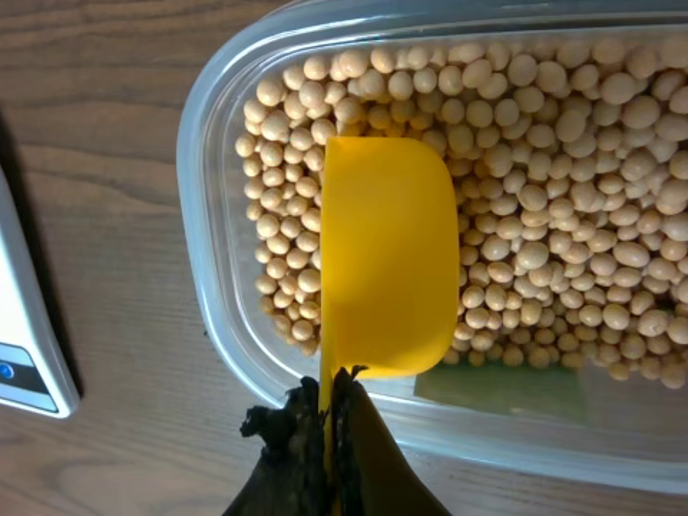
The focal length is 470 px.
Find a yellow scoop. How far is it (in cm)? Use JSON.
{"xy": [390, 221], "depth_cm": 10.6}
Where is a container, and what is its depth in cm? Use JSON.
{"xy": [660, 439], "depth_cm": 11.8}
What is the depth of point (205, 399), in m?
0.264
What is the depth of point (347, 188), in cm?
10.6
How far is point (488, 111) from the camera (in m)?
0.113
